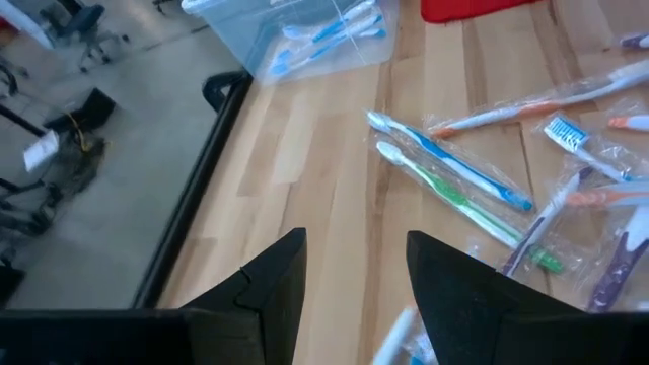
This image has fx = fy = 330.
How far off is the handle @ column 609, row 285 from the fingertips in each gripper direction? Use a full sentence.
Answer: Your fingertips get to the handle @ column 609, row 285 if you move the hand 164mm right, 71mm down and 72mm forward.
The gripper needs to line up with the green toothbrush; what side-to-side move does that take? Use a full sentence.
Answer: The off-center distance of the green toothbrush from the gripper centerline is 122mm right.
how far till the fingertips are even with the green toothbrush
Use a full sentence.
Answer: Along where the gripper points, the separation between its tips and the green toothbrush is 123mm.
